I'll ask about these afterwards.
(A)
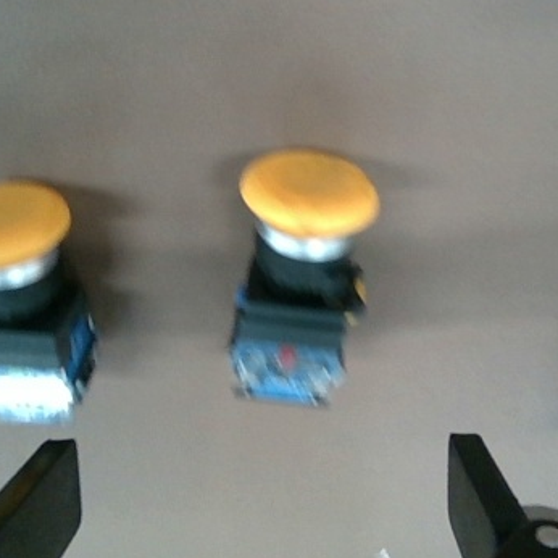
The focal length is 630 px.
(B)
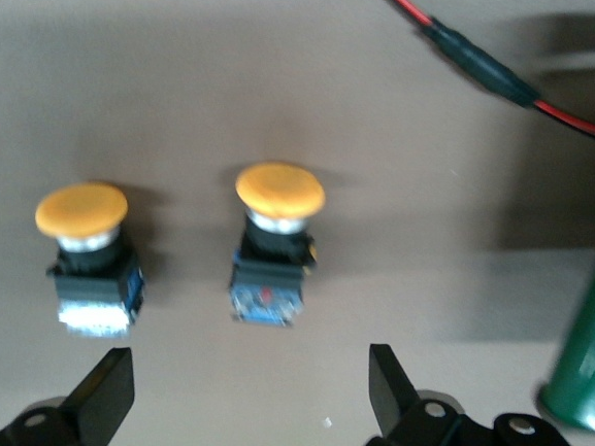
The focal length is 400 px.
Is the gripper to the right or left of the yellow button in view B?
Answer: Right
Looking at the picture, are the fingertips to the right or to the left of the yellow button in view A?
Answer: Right
